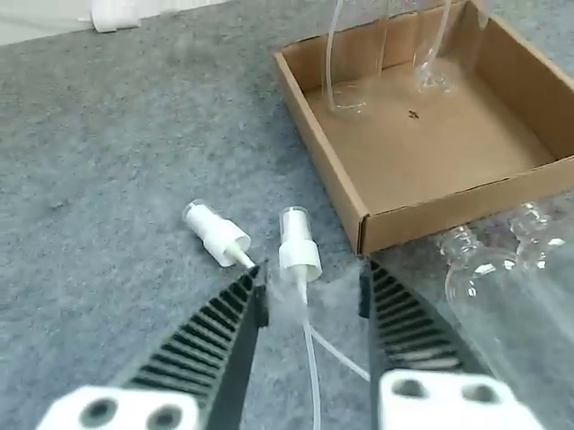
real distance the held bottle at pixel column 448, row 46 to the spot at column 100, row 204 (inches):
11
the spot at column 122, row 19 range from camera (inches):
15
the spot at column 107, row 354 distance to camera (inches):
9
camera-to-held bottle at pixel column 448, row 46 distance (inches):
13
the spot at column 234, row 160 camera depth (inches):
11
